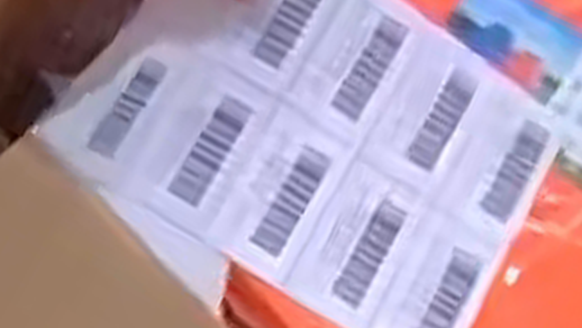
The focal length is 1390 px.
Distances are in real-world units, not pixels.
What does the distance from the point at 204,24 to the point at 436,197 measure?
9.6 centimetres

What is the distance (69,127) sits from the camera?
448 millimetres

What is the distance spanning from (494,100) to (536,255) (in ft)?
1.652

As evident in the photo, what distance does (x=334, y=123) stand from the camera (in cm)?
45.2

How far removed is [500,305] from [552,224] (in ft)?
0.249

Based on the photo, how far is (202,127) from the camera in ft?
1.465

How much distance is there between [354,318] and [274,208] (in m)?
0.044

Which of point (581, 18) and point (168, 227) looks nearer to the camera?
point (168, 227)

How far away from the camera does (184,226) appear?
1.445ft

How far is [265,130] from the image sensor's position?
443 millimetres

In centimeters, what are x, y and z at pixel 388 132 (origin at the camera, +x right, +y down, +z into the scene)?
(3.2, -1.0, 46.0)

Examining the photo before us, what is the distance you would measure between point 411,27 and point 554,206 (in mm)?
544

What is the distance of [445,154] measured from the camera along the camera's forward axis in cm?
46.4

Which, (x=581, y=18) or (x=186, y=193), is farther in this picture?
(x=581, y=18)

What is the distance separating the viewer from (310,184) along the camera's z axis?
1.479 feet

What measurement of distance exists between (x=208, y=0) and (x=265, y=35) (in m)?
0.023

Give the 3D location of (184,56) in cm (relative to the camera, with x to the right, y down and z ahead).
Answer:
(-3.5, -3.5, 45.1)

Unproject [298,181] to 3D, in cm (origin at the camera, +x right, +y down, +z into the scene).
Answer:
(0.2, 0.5, 44.9)

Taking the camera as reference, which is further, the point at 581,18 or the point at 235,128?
the point at 581,18

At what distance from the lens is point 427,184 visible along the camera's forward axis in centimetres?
46.1

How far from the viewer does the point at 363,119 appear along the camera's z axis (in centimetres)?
45.6
